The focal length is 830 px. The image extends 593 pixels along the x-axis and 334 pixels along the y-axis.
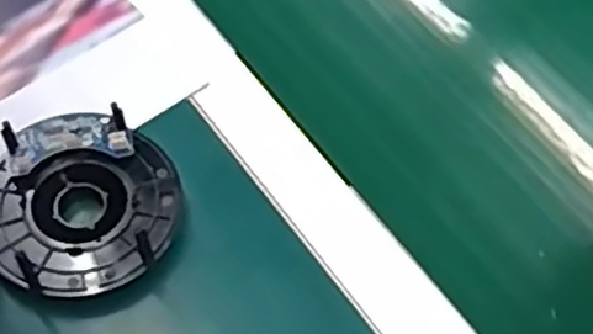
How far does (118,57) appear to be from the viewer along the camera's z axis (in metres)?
0.511

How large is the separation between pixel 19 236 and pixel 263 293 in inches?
5.05

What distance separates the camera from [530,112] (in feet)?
1.626

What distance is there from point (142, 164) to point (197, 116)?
55 millimetres

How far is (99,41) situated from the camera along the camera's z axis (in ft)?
1.664

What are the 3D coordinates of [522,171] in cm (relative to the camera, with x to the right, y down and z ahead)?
(13.3, 0.3, 49.1)

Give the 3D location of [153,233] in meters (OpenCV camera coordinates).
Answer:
(-0.074, 0.034, 0.424)

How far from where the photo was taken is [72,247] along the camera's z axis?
16.35 inches

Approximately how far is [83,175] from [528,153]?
255 millimetres

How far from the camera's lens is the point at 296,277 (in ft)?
1.421

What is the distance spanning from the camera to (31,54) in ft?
1.646

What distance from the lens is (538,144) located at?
0.488m

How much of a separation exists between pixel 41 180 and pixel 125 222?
0.170ft

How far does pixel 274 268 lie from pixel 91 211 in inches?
4.09

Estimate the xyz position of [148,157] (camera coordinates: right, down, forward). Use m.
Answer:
(-0.079, -0.005, 0.445)

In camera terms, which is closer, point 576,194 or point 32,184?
point 32,184

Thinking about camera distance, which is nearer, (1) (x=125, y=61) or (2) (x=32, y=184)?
(2) (x=32, y=184)

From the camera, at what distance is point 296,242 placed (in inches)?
17.51

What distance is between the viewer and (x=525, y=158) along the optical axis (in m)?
0.490

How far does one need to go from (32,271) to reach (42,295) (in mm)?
13
